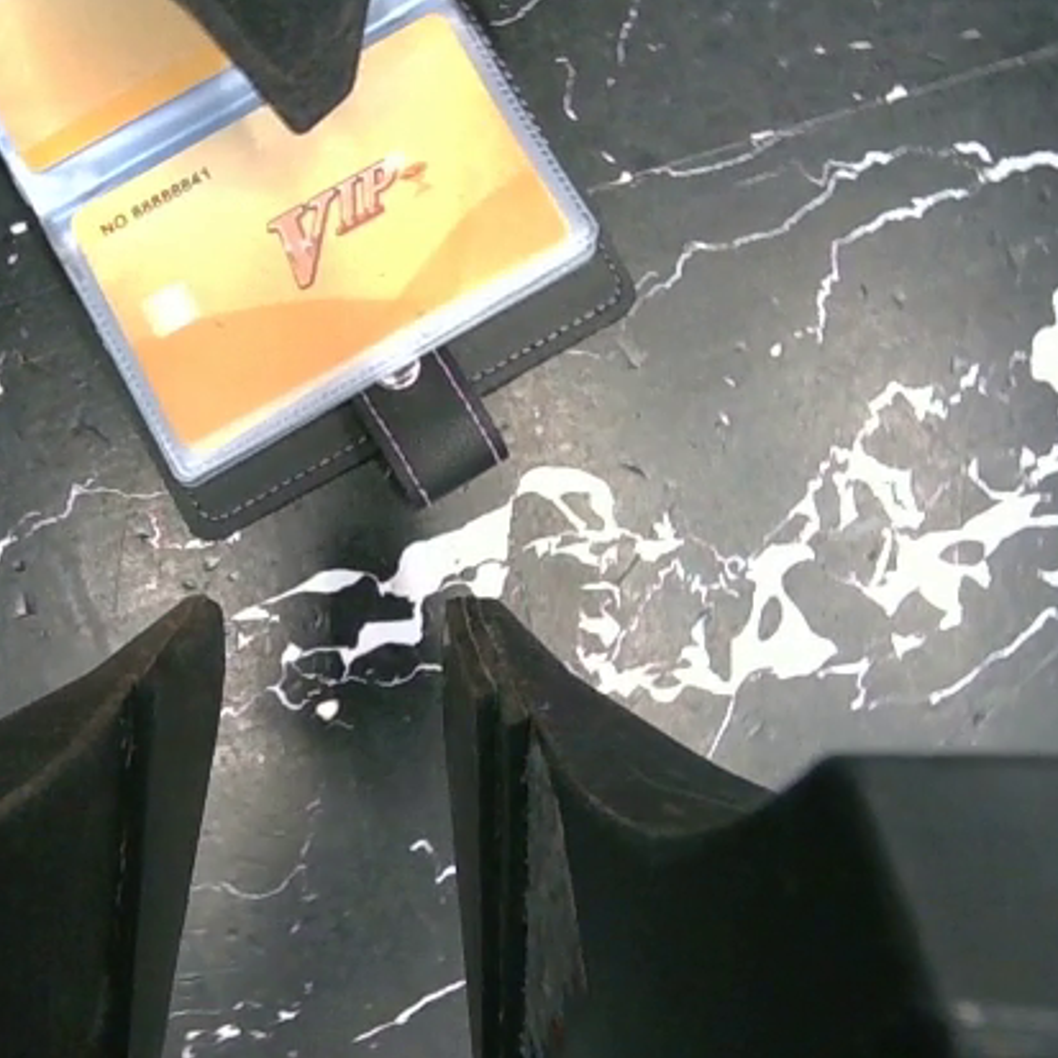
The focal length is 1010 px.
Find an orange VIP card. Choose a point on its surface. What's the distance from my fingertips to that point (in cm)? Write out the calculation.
Where the fingertips would meet: at (331, 612), depth ~ 14.9 cm
Orange VIP card: at (277, 257), depth ~ 19.9 cm
Forward = object depth - fingertip depth = 19.9 - 14.9 = 5.0 cm
Right of the fingertips ~ -1.3 cm
Down from the fingertips ~ -6.4 cm
Distance = sqrt(forward**2 + right**2 + down**2) = sqrt(5.0**2 + (-1.3)**2 + (-6.4)**2) = 8.2 cm
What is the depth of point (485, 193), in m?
0.198
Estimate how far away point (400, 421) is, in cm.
19.8
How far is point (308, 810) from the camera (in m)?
0.213
